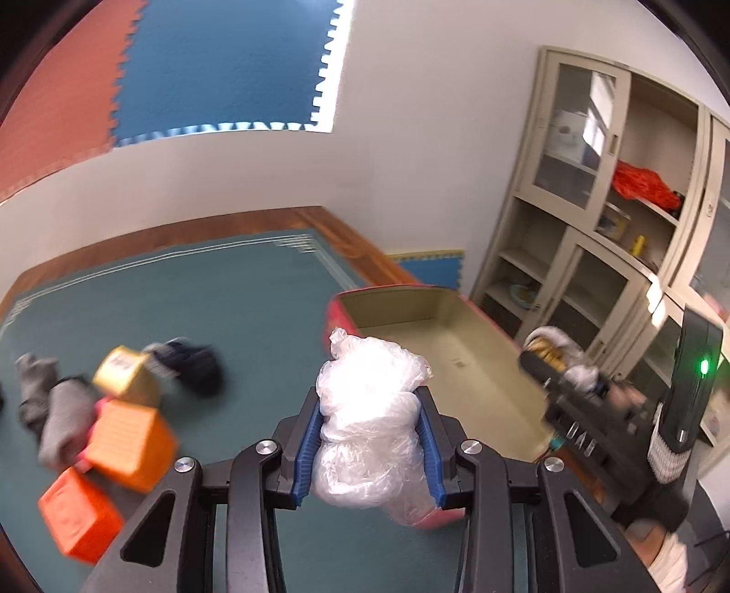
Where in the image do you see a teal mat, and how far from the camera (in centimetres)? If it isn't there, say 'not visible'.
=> 205,292, 36.1 cm
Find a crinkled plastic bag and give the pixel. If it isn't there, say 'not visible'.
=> 370,411
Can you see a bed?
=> no
